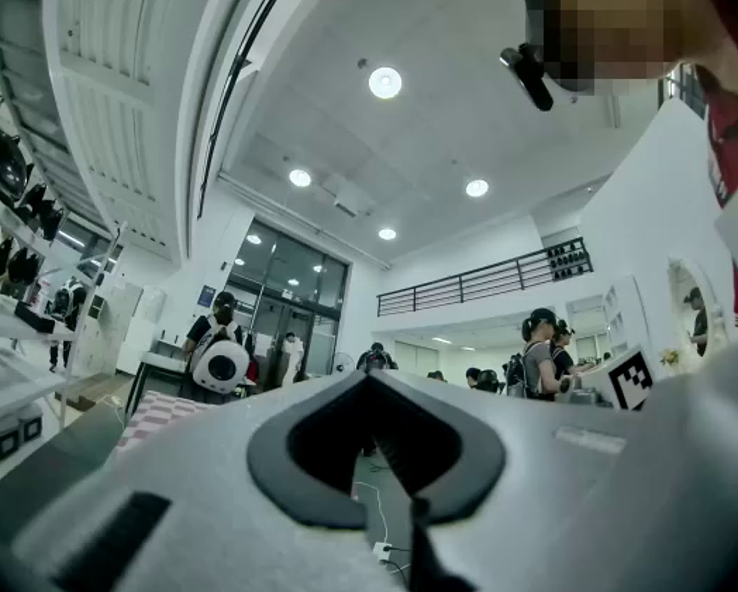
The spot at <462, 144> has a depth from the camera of 399 cm.
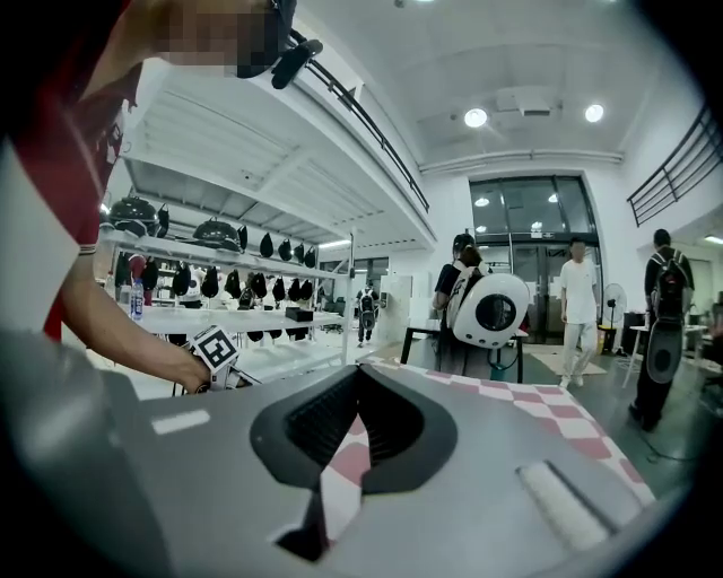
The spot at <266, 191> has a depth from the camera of 223 cm.
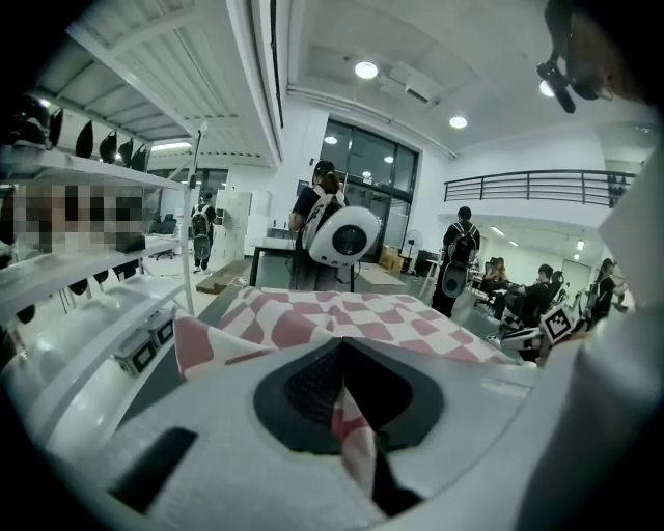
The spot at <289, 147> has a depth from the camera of 377 cm.
